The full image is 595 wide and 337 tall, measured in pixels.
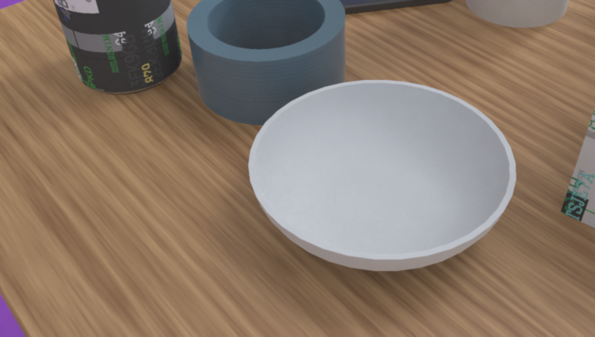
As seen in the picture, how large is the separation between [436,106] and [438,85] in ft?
0.219

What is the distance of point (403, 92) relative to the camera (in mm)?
379

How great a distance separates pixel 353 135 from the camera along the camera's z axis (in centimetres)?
38.4

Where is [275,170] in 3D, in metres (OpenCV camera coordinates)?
(-0.012, 0.001, 0.354)

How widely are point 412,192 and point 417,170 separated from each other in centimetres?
1.8

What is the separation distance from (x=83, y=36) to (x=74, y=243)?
0.140m

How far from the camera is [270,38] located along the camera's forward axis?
18.55 inches

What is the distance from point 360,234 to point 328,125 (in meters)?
0.076

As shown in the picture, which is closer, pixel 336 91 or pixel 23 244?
pixel 23 244

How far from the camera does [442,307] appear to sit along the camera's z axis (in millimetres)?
307

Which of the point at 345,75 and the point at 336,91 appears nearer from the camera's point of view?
the point at 336,91

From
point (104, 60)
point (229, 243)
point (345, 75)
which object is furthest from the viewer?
point (345, 75)

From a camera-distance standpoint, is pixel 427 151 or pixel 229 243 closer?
pixel 229 243

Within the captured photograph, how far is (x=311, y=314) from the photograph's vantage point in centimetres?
30.7

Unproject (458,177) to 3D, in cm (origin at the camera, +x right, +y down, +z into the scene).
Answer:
(8.8, 0.5, 35.6)

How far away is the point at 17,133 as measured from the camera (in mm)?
419

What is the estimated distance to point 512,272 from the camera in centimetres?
32.0

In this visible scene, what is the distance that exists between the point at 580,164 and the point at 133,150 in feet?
0.831

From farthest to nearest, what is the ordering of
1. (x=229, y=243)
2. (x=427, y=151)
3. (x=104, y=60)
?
(x=104, y=60), (x=427, y=151), (x=229, y=243)

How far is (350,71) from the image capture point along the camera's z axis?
0.451 metres

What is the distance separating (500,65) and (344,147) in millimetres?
143

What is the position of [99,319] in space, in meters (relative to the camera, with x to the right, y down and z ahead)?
(-0.095, 0.072, 0.311)

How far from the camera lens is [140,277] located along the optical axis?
0.328 m
